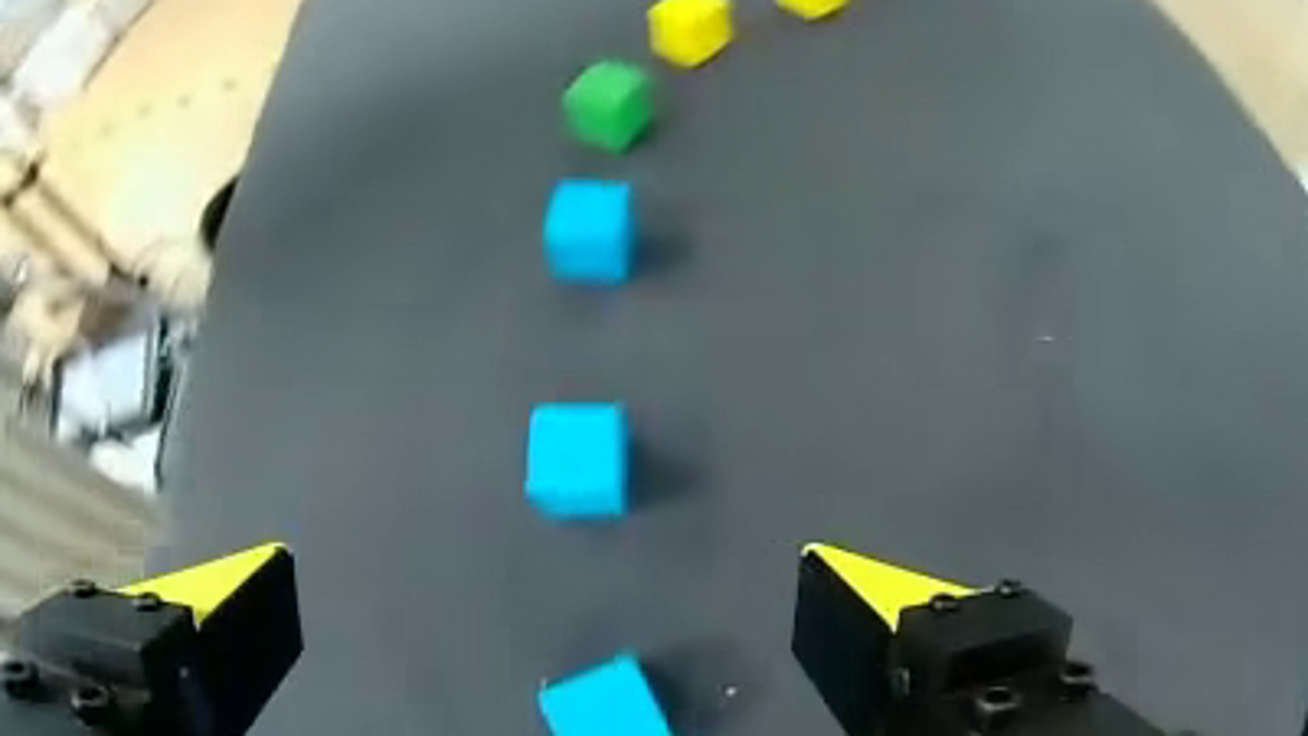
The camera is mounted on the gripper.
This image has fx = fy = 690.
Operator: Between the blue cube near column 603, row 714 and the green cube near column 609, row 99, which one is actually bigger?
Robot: green cube
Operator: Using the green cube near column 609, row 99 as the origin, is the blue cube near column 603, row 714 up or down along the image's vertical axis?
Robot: down
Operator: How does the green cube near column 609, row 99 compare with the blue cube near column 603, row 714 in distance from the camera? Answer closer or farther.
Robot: farther
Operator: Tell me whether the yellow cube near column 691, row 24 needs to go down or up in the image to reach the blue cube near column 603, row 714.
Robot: down
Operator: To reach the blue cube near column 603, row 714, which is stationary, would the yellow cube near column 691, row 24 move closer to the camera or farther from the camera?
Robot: closer
